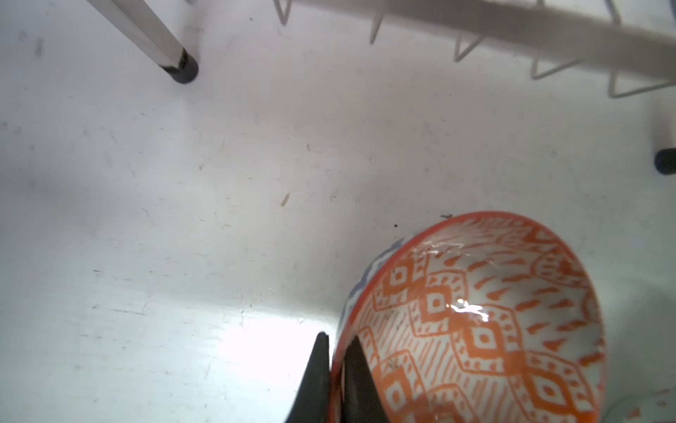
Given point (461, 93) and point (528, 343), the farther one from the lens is point (461, 93).
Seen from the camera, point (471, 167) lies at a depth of 145 millimeters.
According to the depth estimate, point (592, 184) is 149 millimeters from the camera.
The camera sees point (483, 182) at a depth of 145 millimeters.
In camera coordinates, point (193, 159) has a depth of 135 millimeters.
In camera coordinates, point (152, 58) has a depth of 118 millimeters.
